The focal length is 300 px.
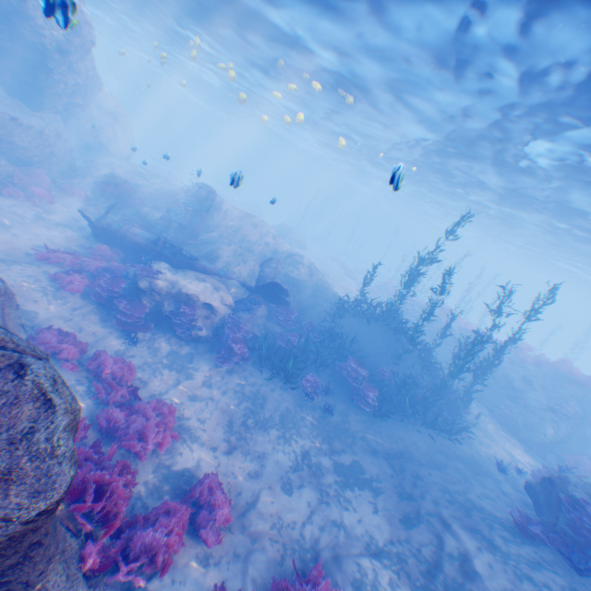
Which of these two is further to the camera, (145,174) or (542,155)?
(145,174)

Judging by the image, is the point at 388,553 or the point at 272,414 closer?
the point at 388,553

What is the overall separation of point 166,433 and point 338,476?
5295mm

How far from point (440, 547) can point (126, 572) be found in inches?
273

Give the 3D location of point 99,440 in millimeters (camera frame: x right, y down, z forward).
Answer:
(-4176, 3095, 6289)

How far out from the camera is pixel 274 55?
60.1 feet

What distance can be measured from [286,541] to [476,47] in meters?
15.4

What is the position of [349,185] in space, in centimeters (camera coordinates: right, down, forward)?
(1261, -2577, 6900)

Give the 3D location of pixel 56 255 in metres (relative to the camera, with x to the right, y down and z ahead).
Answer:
(-10.18, -1.71, 12.60)

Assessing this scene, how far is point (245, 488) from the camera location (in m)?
8.10

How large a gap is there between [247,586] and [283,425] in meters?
5.11

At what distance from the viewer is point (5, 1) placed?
13.7m

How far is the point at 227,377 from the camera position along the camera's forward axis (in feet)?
39.6

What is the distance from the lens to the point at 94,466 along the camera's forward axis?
5.55 metres

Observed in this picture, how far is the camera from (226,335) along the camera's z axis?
42.7ft

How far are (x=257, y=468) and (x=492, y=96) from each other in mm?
16055

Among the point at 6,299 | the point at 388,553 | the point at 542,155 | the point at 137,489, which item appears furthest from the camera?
the point at 542,155

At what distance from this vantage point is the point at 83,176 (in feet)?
70.2

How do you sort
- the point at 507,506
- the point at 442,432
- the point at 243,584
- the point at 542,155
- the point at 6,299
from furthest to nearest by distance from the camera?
the point at 542,155, the point at 442,432, the point at 507,506, the point at 6,299, the point at 243,584

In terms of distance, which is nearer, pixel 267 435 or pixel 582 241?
pixel 267 435

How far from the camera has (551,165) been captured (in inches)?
573

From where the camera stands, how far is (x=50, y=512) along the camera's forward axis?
137 inches

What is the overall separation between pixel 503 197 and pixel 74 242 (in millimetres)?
28585
